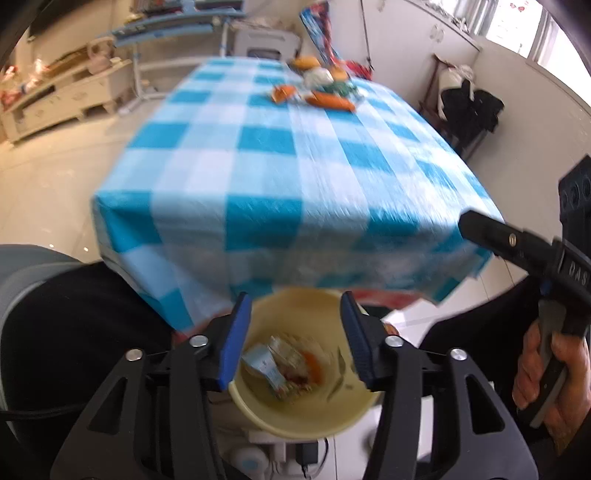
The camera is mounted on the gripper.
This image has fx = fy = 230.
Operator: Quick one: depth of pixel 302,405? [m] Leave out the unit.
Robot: 0.349
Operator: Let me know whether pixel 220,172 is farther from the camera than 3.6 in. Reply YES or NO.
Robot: YES
